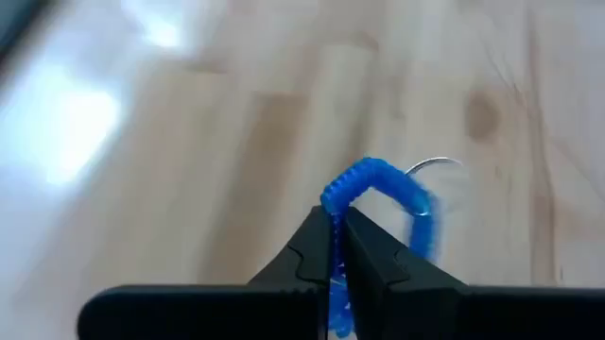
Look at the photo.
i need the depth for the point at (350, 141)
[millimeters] ~187 millimeters
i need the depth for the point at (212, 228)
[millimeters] ~185 millimeters
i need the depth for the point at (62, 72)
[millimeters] ~288 millimeters
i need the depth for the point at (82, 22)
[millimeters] ~315 millimeters
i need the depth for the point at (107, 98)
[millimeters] ~257 millimeters
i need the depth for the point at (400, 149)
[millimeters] ~177 millimeters
